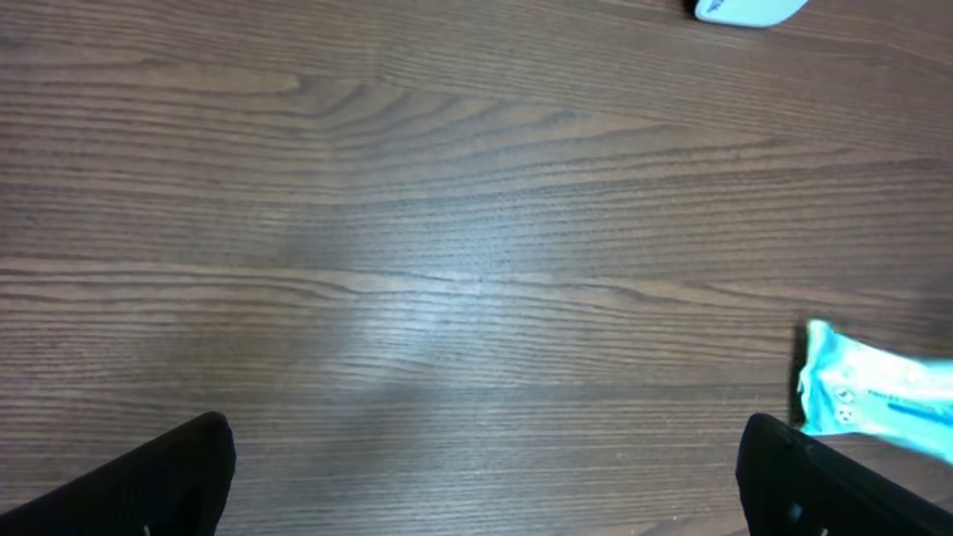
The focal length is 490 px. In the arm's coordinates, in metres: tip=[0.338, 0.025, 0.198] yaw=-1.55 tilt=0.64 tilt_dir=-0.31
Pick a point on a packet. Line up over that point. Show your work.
Packet: pixel (879, 401)
Going straight down, the gripper lands at: (395, 373)
Offset right in the picture ≈ 0.361 m
Offset up in the picture ≈ -0.023 m
Picture right, in the arm's axes = (cos(yaw), sin(yaw)) = (cos(-1.55), sin(-1.55)) = (0.021, -1.000)
Picture up, in the arm's axes = (-sin(yaw), cos(yaw)) = (1.000, 0.021)
Move = offset right × picture right + offset up × picture up = 0.361 × (0.021, -1.000) + (-0.023) × (1.000, 0.021) = (-0.015, -0.361) m
New position = tip + move = (0.338, 0.025) + (-0.015, -0.361) = (0.323, -0.336) m
Length of the move = √((-0.015)² + (-0.361)²) = 0.361 m
Lined up to begin with (within 0.02 m)? 0.361 ≥ 0.02, so no
